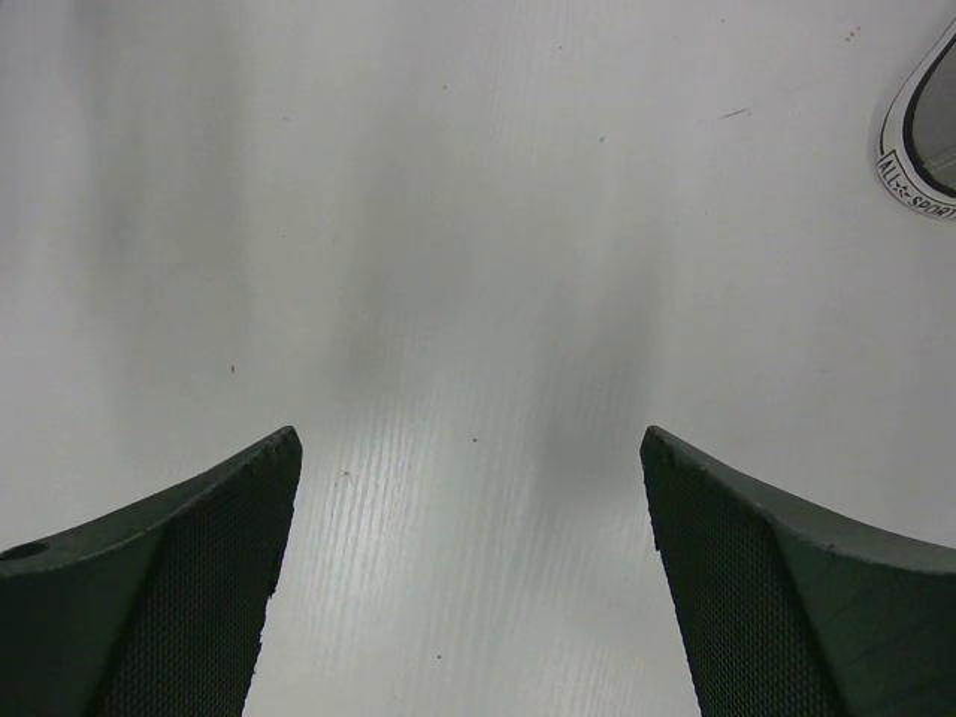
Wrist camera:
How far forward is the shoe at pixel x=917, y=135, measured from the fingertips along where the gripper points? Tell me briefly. Roughly 15.2 centimetres.
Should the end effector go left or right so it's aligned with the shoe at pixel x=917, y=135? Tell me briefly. Right!
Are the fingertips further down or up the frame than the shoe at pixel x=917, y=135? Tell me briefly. In the frame, the fingertips appear further down.
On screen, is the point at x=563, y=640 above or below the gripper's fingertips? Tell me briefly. In the photo, the point at x=563, y=640 is below the gripper's fingertips.
